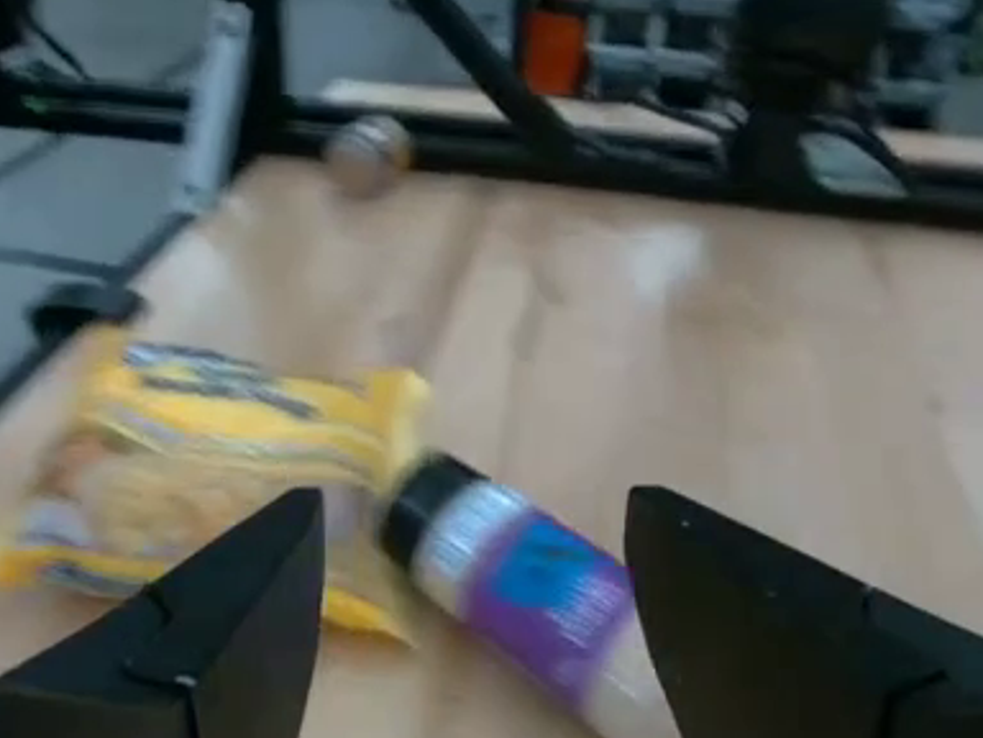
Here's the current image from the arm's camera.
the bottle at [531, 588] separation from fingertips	14.9 centimeters
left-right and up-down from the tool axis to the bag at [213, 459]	7.4 centimeters left and 7.4 centimeters down
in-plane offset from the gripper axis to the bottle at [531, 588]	3.1 centimeters right and 9.2 centimeters down
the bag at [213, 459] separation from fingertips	19.4 centimeters
